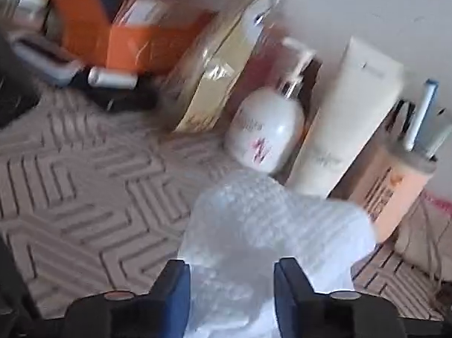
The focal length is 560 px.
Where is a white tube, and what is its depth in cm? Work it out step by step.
Position in the image: (367, 85)
Edges: (318, 111), (371, 135)
Apparent size = √((371 - 318)² + (135 - 111)²) = 58 px
True size ≈ 6.0 cm
Depth = focal length × true size / apparent size = 560 × 6.0 / 58 = 57.9 cm
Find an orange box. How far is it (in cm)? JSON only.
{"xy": [152, 32], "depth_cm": 62.8}
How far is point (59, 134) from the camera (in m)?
0.493
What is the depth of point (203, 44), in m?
0.544
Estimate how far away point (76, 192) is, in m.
0.429
